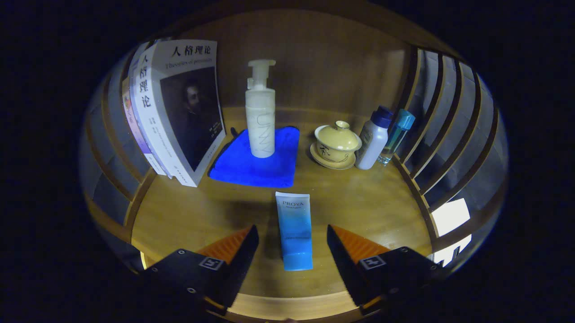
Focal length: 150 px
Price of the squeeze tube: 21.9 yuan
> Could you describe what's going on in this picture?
A two-fingered gripper reaches into a wooden space seen through a round fisheye view. Books stand on the left, with a pump bottle on a cloth, a lidded cup and a couple of bottles further back. A squeeze tube sits in front, between the gripper's fingers.
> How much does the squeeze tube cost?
21.9 yuan
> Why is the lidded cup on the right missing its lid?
It isn't missing; the yellow cup has its lid on.
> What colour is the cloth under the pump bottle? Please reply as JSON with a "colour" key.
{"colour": "blue"}
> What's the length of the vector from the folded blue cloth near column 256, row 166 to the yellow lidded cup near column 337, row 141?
13.1 cm
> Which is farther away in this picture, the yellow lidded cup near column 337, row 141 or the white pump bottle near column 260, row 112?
the yellow lidded cup
